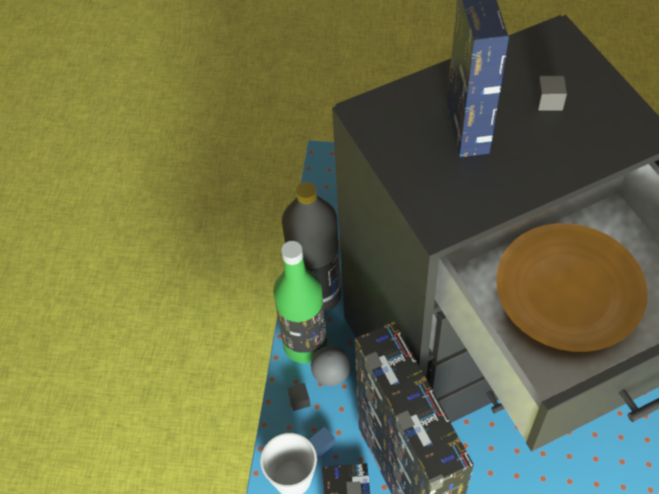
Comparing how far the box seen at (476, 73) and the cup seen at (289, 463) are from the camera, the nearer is the box.
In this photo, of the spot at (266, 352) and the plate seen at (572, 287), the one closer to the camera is the plate seen at (572, 287).
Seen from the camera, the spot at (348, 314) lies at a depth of 1.58 meters.
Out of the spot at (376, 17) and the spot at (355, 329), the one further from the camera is the spot at (376, 17).
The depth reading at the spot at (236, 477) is 2.10 meters.
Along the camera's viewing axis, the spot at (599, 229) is 1.20 meters out.
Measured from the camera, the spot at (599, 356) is 1.10 meters away.
